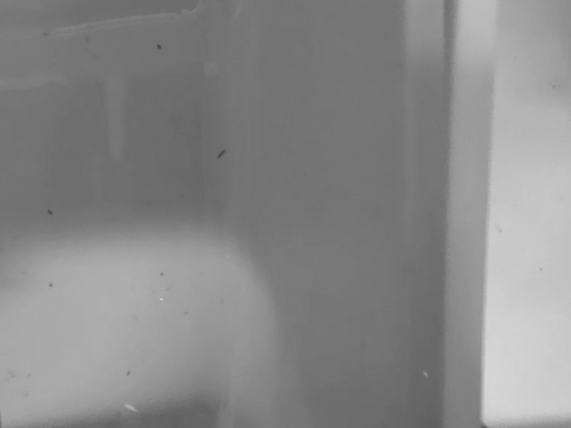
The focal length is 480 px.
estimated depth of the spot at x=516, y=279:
17 cm.
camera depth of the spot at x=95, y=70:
13 cm.
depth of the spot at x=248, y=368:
15 cm.
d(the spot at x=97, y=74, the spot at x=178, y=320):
7 cm.
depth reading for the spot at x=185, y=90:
13 cm.
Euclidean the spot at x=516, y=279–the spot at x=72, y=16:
16 cm.
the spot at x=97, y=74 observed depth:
13 cm.
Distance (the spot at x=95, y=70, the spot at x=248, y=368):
9 cm.
